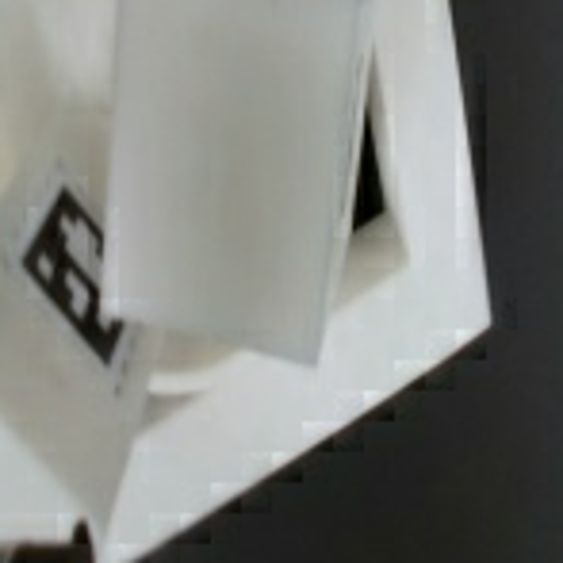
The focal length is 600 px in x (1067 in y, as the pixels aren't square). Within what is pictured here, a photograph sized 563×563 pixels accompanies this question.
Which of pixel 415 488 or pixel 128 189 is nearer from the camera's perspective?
pixel 128 189

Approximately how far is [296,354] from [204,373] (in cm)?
7.1

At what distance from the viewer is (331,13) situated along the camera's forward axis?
0.09 m

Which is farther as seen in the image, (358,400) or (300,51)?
(358,400)

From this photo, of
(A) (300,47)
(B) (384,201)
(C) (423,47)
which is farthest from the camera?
(B) (384,201)

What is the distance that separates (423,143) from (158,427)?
86 mm

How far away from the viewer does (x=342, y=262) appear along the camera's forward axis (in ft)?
0.62

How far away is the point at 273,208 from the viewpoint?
9.9 cm

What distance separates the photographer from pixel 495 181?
199 millimetres

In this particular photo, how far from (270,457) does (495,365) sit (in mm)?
87

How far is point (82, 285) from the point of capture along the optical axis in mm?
132

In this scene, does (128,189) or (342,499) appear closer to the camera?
(128,189)

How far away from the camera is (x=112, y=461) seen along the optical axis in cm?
11.9

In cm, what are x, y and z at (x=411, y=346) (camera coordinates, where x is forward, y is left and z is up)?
(17.6, -3.8, -1.1)

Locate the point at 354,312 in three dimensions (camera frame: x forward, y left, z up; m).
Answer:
(0.172, -0.021, -0.005)

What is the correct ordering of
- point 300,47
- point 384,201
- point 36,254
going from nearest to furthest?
point 300,47, point 36,254, point 384,201

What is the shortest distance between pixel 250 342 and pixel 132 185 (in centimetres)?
2.4

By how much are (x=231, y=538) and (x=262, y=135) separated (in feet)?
0.45

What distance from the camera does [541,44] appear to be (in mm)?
191

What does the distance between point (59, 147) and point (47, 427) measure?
5.0 centimetres

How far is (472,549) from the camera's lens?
226 mm

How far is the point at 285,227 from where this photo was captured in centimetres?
10.0

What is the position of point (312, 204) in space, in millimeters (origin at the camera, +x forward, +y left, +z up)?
(99, -5, 7)
